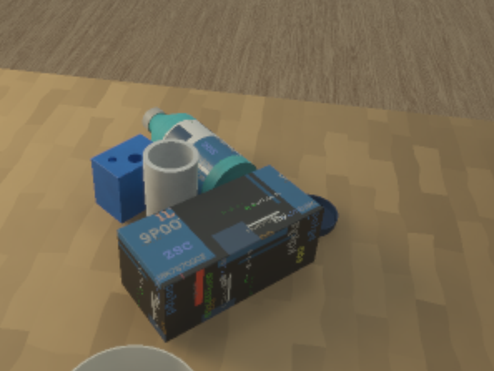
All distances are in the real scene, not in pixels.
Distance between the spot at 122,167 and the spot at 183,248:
138 millimeters
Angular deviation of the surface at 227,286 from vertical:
0 degrees
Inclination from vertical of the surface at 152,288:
1 degree
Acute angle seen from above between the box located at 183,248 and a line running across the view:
38 degrees
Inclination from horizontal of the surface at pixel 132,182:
89 degrees
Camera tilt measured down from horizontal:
39 degrees
